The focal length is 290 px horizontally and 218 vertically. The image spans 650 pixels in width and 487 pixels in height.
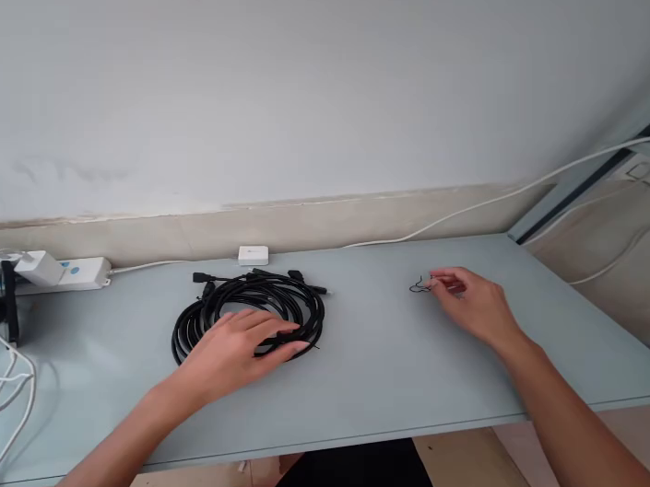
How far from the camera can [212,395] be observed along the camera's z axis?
0.250m

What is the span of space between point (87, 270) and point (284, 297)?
34.5cm

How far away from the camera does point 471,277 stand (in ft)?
1.432

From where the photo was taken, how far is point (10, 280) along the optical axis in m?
0.344

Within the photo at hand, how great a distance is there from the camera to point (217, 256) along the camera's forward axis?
527 mm

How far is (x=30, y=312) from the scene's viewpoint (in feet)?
1.299

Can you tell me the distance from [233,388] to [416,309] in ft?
1.023

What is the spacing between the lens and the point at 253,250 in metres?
0.509

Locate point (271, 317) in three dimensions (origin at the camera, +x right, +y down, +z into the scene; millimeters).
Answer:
(-61, 111, 316)

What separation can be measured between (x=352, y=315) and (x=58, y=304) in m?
0.500

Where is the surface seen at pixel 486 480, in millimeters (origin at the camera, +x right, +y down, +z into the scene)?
(421, 822, 737)

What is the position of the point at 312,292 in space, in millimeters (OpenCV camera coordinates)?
(-20, 98, 434)

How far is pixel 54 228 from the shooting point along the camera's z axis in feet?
1.320

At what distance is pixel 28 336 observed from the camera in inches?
15.76

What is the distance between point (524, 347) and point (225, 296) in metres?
0.381

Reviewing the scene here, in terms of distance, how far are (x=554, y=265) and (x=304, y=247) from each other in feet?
2.016

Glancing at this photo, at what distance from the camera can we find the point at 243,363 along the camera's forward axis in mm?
269
